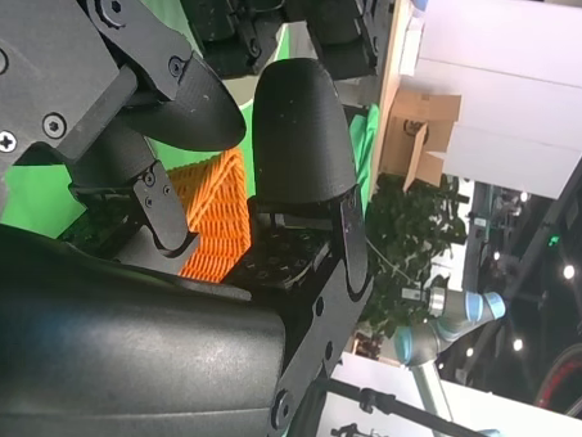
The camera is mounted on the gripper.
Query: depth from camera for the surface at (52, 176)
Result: 34.6 cm
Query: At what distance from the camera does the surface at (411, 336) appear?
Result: 162.2 cm
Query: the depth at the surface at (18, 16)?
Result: 8.8 cm
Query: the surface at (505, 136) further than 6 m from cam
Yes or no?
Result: No
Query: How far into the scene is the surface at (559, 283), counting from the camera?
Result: 508.0 cm
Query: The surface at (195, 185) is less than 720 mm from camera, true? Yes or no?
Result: Yes
